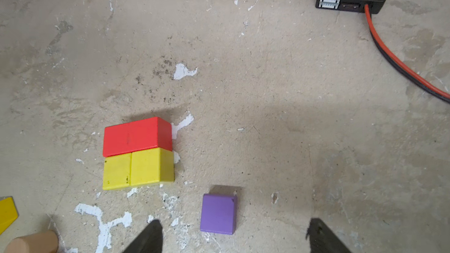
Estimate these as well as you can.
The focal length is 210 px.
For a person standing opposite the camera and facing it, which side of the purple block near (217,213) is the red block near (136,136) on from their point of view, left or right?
Right
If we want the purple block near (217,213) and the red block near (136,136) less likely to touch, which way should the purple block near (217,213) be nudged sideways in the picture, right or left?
Right
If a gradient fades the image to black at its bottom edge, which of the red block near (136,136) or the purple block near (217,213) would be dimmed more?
The purple block
